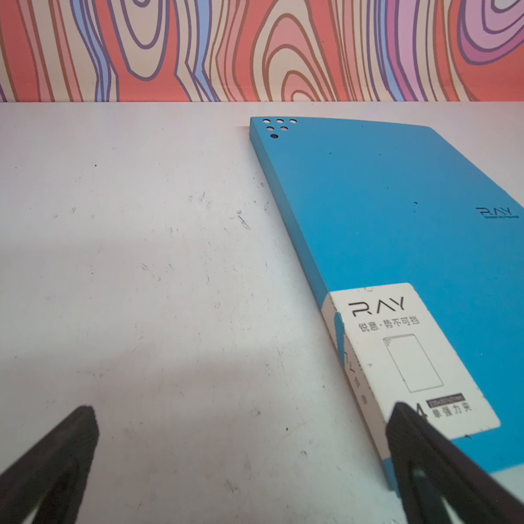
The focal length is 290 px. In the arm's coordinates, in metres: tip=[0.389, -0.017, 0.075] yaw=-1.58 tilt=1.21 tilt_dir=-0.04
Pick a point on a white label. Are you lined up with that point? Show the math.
White label: at (405, 364)
Going straight down, the gripper lands at: (224, 467)
Error right in the picture ≈ 0.093 m
Error up in the picture ≈ 0.038 m
Picture right, in the arm's axes = (cos(yaw), sin(yaw)) = (cos(-1.58), sin(-1.58)) = (-0.009, -1.000)
Picture up, in the arm's axes = (-sin(yaw), cos(yaw)) = (1.000, -0.009)
Move = error right · picture right + error up · picture up = 0.093 · (-0.009, -1.000) + 0.038 · (1.000, -0.009) = (0.037, -0.093) m
Goal = tip + move = (0.389, -0.017) + (0.037, -0.093) = (0.426, -0.110) m
Distance to move = √(0.037² + (-0.093)²) = 0.100 m
Lined up (within 0.02 m)? 0.100 ≥ 0.02, so no
